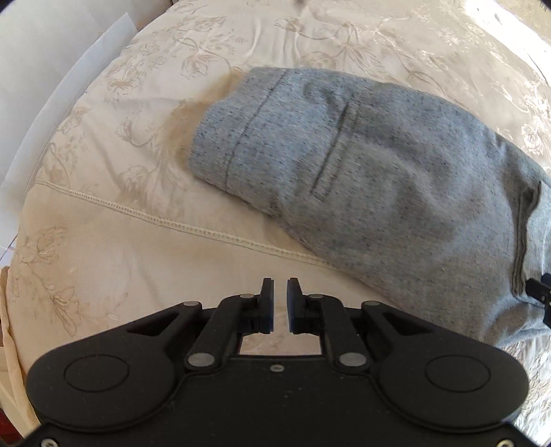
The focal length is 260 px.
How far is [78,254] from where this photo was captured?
0.688 feet

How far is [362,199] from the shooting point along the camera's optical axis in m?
0.186

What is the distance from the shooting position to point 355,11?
301 millimetres

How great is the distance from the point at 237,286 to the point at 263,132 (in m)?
0.122

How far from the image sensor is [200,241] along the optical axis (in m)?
0.209

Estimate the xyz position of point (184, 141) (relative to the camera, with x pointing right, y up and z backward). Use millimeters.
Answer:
(-94, 82, -236)

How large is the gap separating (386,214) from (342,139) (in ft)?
0.237

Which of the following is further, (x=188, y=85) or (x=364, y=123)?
(x=188, y=85)

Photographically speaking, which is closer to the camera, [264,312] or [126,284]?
[264,312]

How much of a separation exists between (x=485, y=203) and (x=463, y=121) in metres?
0.086

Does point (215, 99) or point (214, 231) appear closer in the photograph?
point (214, 231)

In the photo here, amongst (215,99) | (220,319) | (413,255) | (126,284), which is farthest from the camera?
(215,99)

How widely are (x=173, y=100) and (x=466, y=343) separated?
1.041 ft

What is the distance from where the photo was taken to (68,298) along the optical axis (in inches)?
7.64

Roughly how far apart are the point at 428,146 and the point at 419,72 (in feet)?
0.467

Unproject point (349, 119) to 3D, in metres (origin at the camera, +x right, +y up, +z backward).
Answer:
(0.062, 0.091, -0.207)

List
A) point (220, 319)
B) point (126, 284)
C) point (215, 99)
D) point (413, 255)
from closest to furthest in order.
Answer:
1. point (220, 319)
2. point (413, 255)
3. point (126, 284)
4. point (215, 99)

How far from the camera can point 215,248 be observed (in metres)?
0.207

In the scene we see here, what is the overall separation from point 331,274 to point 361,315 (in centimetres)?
10.4

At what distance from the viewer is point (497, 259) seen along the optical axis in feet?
0.585

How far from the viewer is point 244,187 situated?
200 millimetres

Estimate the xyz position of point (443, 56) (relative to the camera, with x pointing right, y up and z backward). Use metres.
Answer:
(0.245, 0.247, -0.261)

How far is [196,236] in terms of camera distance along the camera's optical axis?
0.211 meters
